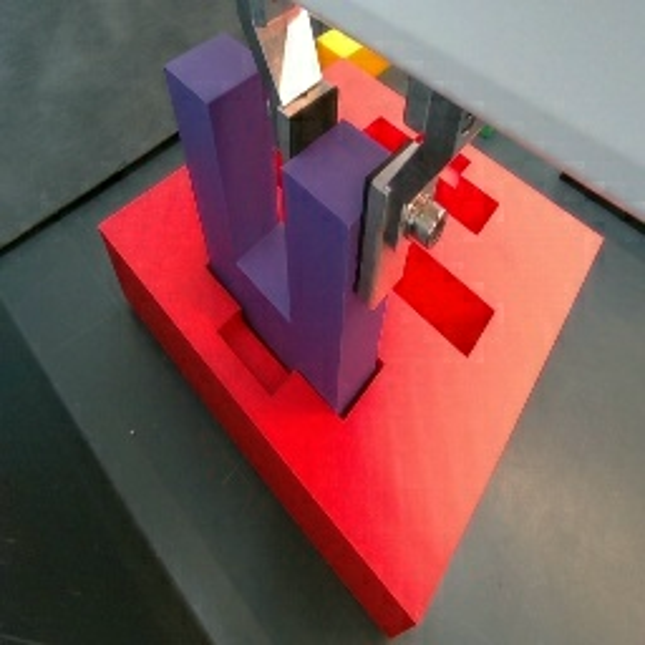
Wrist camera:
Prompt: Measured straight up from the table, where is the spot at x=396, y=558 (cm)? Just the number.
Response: 5.3

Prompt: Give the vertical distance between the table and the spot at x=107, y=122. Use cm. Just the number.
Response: 2.8

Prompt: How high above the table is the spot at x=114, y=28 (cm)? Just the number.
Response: 6.2

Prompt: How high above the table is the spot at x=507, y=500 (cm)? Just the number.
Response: 0.0

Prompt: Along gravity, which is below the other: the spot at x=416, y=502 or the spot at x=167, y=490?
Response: spot at x=167, y=490

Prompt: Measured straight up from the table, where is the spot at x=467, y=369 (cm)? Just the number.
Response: 5.3

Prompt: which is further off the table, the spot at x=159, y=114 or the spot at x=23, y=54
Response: spot at x=23, y=54

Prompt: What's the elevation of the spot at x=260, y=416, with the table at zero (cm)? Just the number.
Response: 5.3

